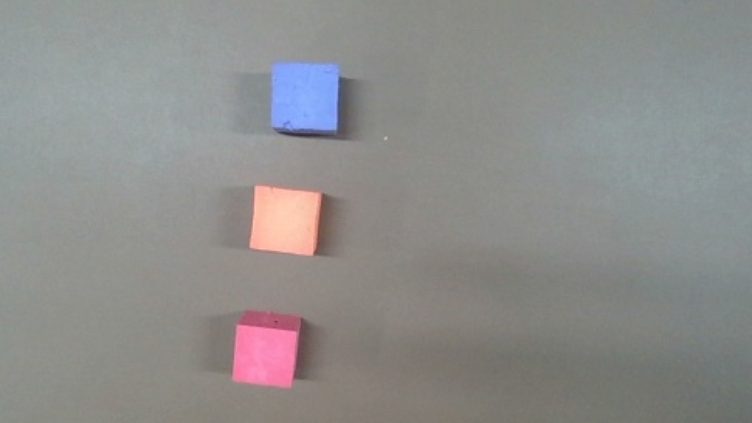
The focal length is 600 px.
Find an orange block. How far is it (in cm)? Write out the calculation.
Position in the image: (287, 220)
Endpoints: (282, 253), (289, 188)
Apparent size = √((289 − 282)² + (253 − 188)²) = 65 px
True size ≈ 6.2 cm
Depth = focal length × true size / apparent size = 600 × 6.2 / 65 = 57.2 cm
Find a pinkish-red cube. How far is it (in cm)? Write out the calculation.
Position in the image: (264, 352)
Endpoints: (262, 384), (270, 313)
Apparent size = √((270 − 262)² + (384 − 313)²) = 71 px
True size ≈ 7.3 cm
Depth = focal length × true size / apparent size = 600 × 7.3 / 71 = 61.7 cm
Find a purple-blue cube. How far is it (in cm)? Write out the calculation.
Position in the image: (307, 98)
Endpoints: (305, 62), (305, 134)
Apparent size = 134 − 62 = 72 px
True size ≈ 6.4 cm
Depth = focal length × true size / apparent size = 600 × 6.4 / 72 = 53.3 cm
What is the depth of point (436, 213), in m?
0.626
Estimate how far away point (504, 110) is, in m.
0.606
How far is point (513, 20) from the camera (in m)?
0.591
